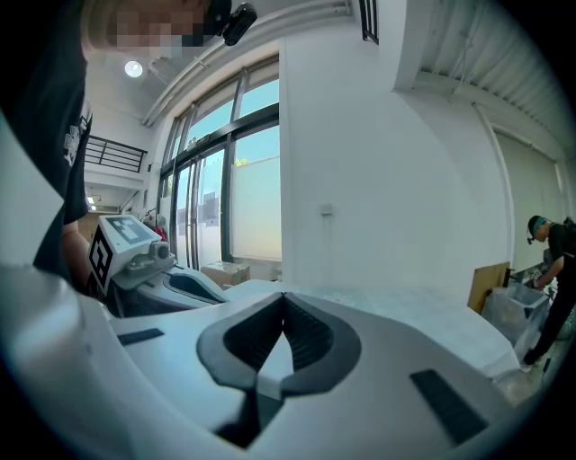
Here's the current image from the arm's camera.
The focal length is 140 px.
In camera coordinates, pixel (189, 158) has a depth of 2.11 m.
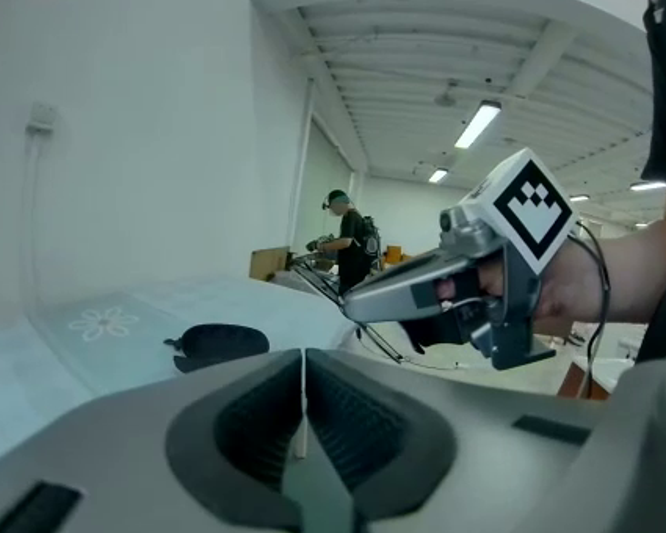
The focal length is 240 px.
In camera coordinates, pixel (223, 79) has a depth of 0.91 m.
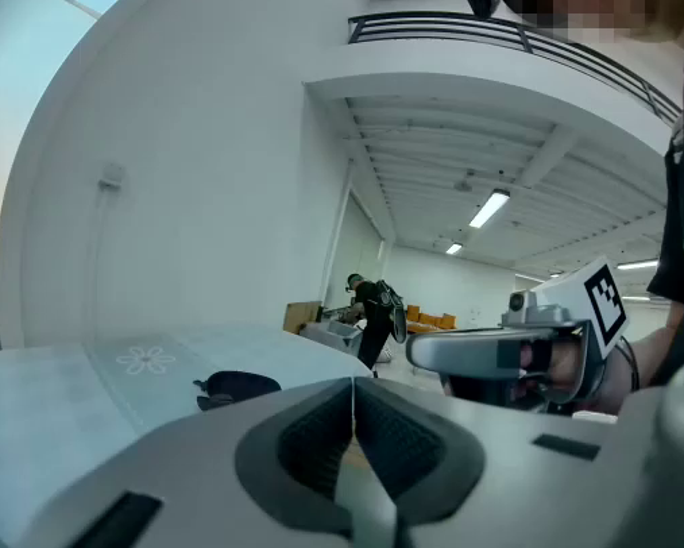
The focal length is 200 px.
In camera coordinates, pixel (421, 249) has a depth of 4.53 m.
